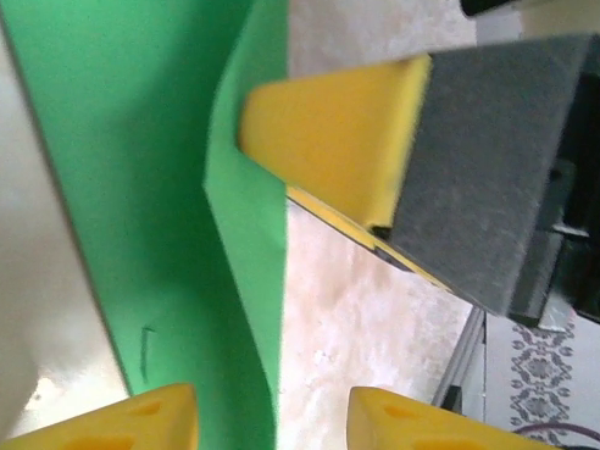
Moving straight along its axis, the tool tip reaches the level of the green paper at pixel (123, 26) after 47 mm.
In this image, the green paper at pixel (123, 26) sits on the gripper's left.
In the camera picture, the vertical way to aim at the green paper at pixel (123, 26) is up.
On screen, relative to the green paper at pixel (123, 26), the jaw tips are lower.
